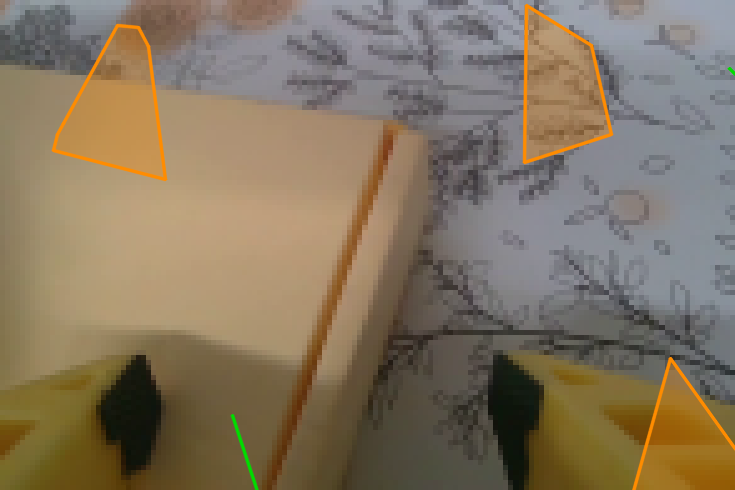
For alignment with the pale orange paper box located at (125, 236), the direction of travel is left.
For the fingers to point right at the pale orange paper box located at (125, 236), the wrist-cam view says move up.
